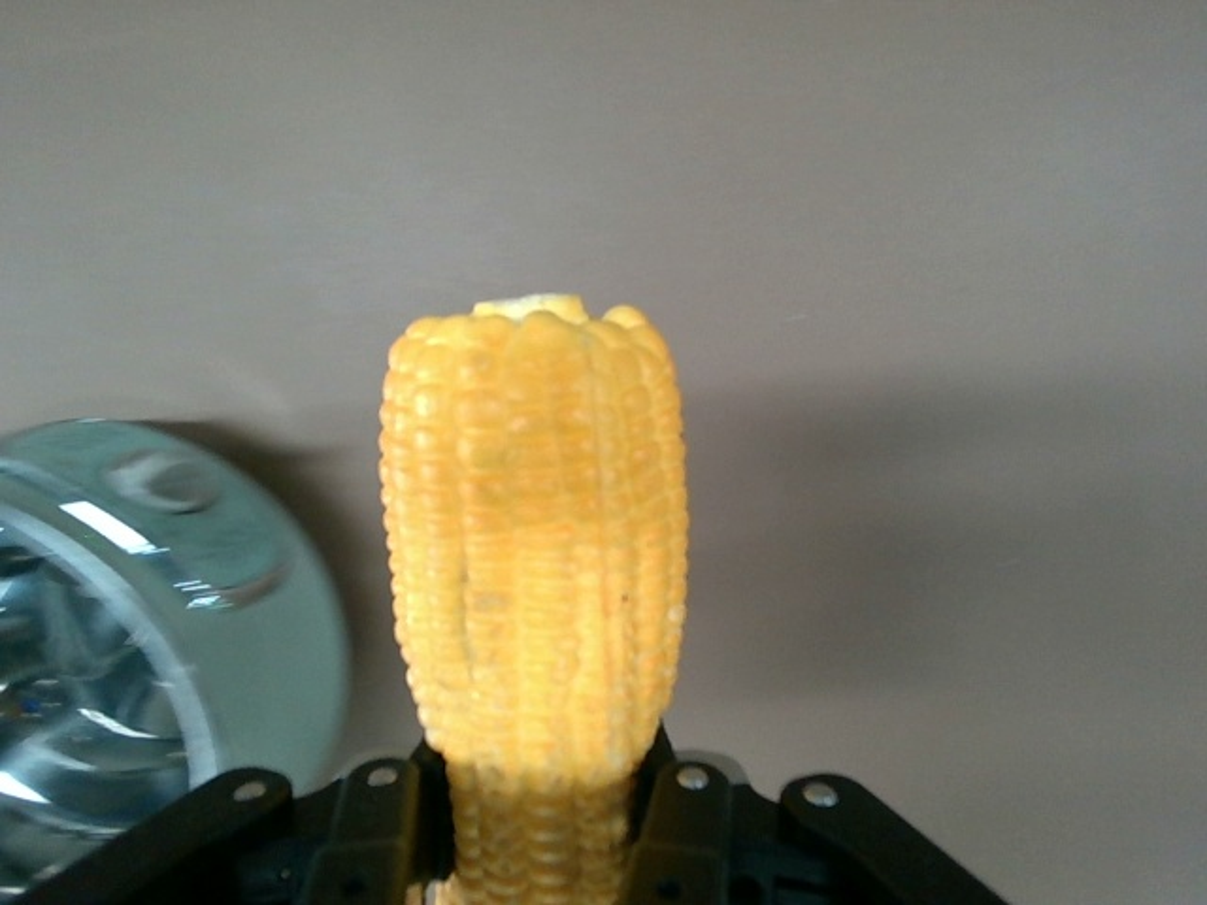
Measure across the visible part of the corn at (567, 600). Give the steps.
Actual size ≈ 4.7 cm
Endpoints: (395, 600), (683, 600)
Size in the image = 683 − 395 = 288 px
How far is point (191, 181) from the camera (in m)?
0.368
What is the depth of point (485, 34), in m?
0.348
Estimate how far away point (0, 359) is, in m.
0.390
